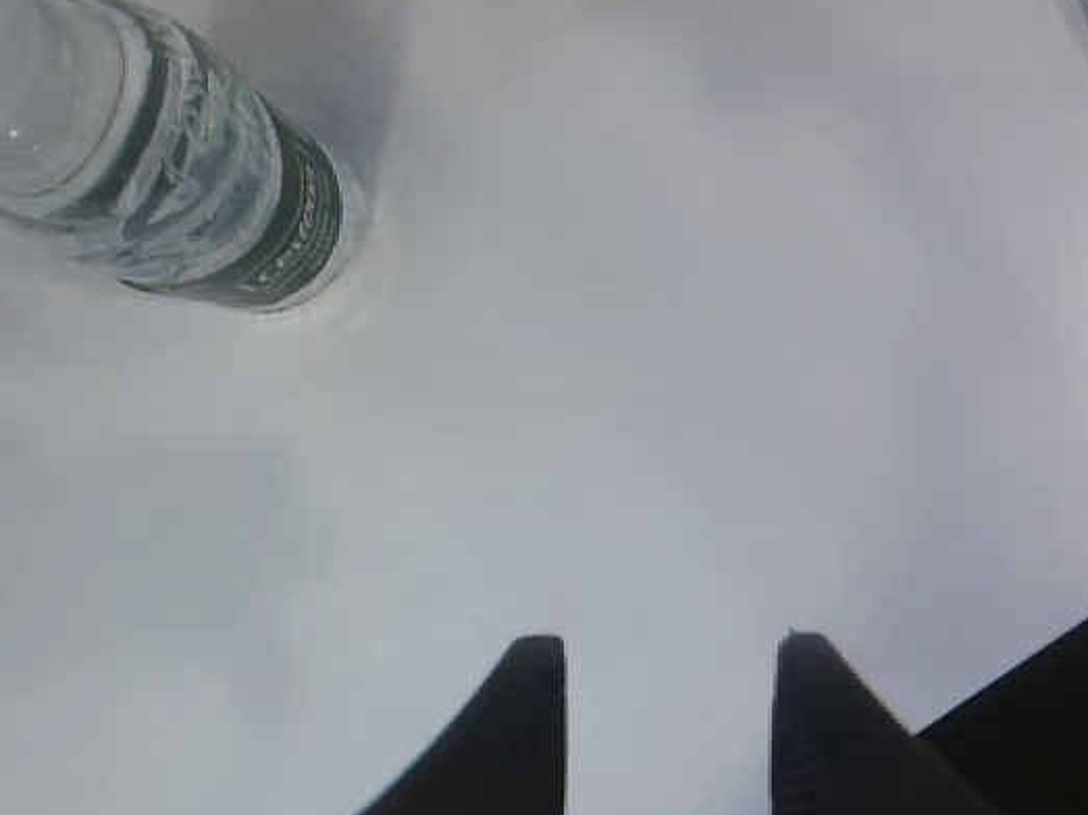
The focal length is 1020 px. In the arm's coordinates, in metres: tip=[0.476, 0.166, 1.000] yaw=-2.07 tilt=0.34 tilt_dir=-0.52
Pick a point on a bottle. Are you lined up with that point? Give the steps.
Bottle: at (134, 152)
Going straight down, the gripper lands at: (654, 512)
Error right in the picture ≈ -0.109 m
Error up in the picture ≈ 0.087 m
Picture right, in the arm's axes = (cos(yaw), sin(yaw)) = (cos(-2.07), sin(-2.07)) = (-0.479, -0.878)
Picture up, in the arm's axes = (-sin(yaw), cos(yaw)) = (0.878, -0.479)
Move = error right × picture right + error up × picture up = -0.109 × (-0.479, -0.878) + 0.087 × (0.878, -0.479) = (0.129, 0.054) m
Target = tip + move = (0.476, 0.166) + (0.129, 0.054) = (0.605, 0.220) m
Length of the move = √(0.129² + 0.054²) = 0.140 m
Lined up (within 0.02 m)? 0.140 ≥ 0.02, so no
